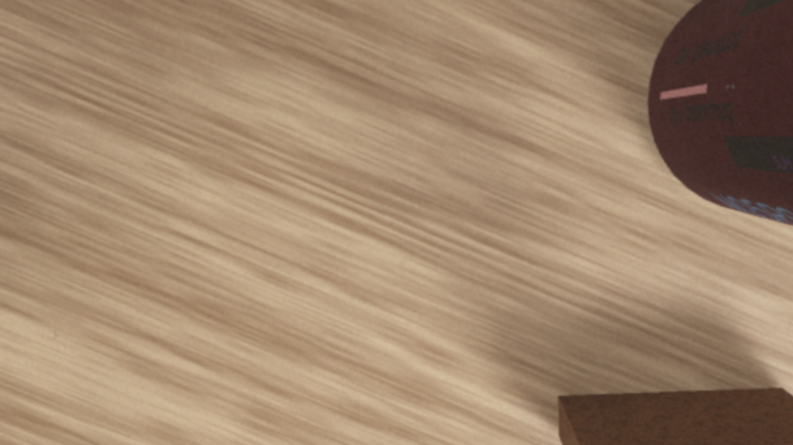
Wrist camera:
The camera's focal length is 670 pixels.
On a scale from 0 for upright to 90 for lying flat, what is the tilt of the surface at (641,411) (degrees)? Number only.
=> 0
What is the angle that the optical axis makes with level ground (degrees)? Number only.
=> 81
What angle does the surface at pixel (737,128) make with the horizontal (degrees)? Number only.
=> 90
